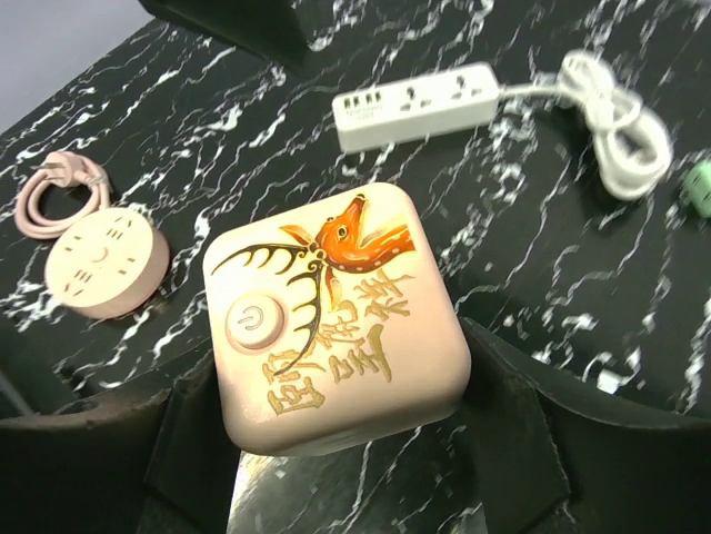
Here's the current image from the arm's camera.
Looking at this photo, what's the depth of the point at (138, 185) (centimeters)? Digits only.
45.3

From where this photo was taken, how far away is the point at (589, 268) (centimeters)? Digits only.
35.0

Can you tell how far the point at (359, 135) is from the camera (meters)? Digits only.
0.421

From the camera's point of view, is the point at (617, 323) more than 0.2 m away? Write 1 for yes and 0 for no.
1

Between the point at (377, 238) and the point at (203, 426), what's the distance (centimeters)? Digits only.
6.0

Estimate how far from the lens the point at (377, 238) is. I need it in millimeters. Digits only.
109

